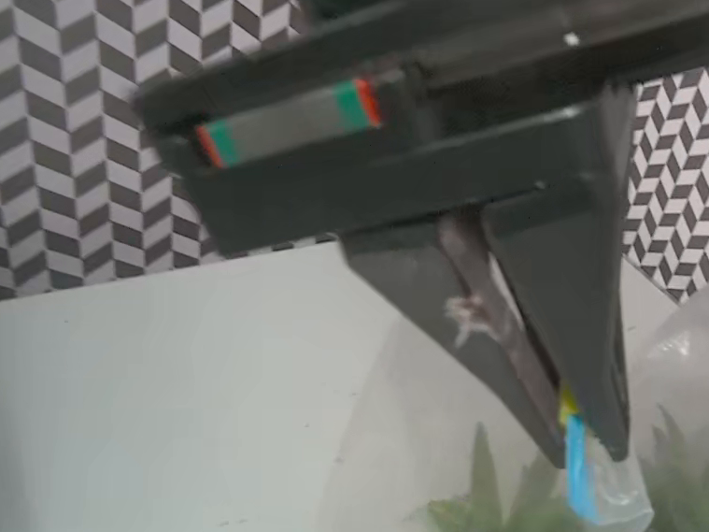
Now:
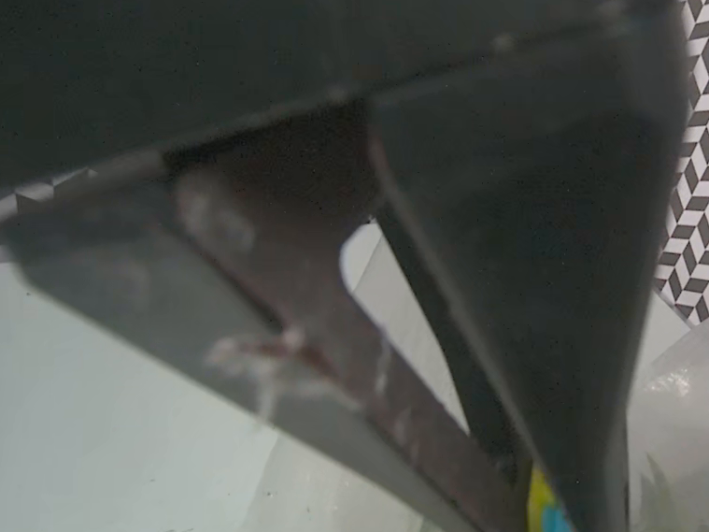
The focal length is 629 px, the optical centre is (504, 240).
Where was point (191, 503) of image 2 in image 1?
[240, 498]
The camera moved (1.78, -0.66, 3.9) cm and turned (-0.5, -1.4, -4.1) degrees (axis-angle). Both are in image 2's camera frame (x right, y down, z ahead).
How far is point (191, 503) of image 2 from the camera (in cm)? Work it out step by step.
Match in image 1: (240, 498)
Lens distortion: small, but non-square pixels can throw off triangulation
Depth by eye ≈ 39.9 cm
